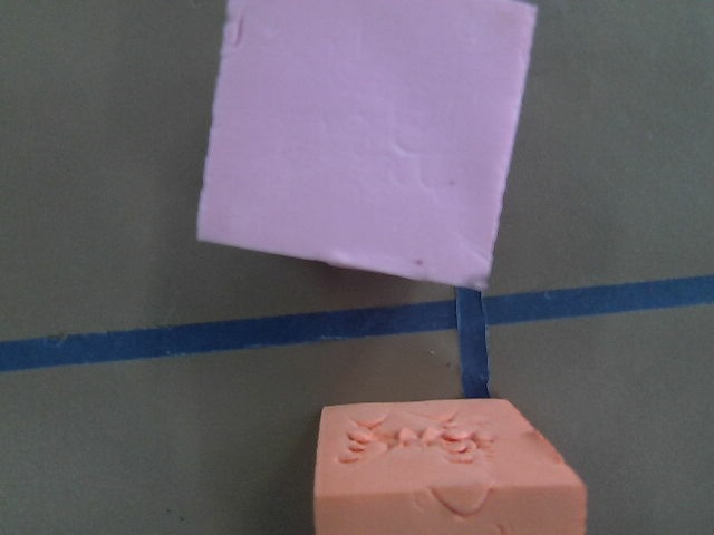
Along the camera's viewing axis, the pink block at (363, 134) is 10.6 centimetres out.
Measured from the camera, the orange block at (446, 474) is 12.0 centimetres away.
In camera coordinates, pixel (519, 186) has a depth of 16.9 centimetres.
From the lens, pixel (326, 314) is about 16.9 centimetres away.
